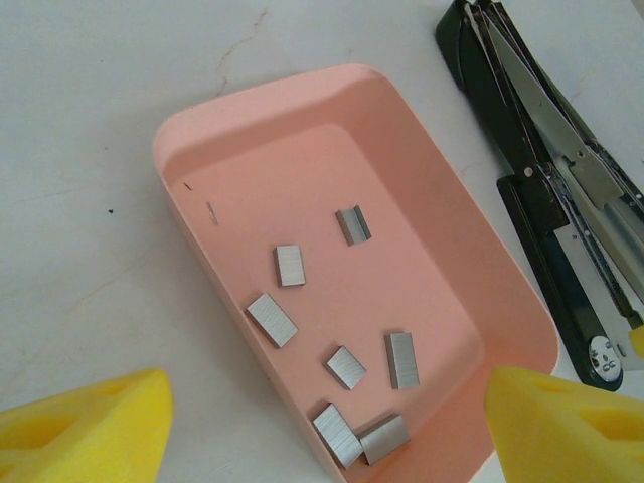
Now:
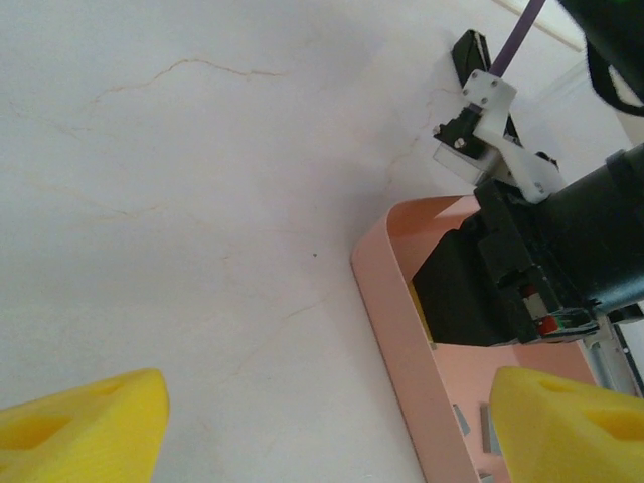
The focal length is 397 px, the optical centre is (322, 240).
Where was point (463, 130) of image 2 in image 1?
moved
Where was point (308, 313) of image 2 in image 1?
[108, 290]
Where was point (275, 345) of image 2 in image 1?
[60, 346]
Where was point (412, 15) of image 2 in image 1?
out of view
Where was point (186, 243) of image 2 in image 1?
out of view
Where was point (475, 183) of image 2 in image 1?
moved
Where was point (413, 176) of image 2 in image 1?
[261, 66]
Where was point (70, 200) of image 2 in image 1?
out of view
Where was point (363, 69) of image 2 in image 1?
out of view
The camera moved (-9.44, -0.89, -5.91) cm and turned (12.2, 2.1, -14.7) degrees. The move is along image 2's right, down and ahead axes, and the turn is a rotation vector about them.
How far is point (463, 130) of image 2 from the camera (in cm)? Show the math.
Match in image 1: it moved, so can't triangulate
Estimated depth ≈ 21.0 cm
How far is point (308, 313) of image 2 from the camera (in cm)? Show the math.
Match in image 1: (108, 290)
Lens distortion: small
Without the rotation = (108, 290) rotated by (-12.2, -2.1, 14.7) degrees = (64, 318)
Parallax in x = 64 - 308 = -244 px
Pixels from centre = 64 - 322 = -258 px
Depth = (focal length · move right - pixels from centre · move ahead) / parallax = (397 · (-9.44) - (-258) · (-5.91)) / (-244) = (-3747.68 - 1524.78) / (-244) = -5272.46 / (-244) = 21.6 cm
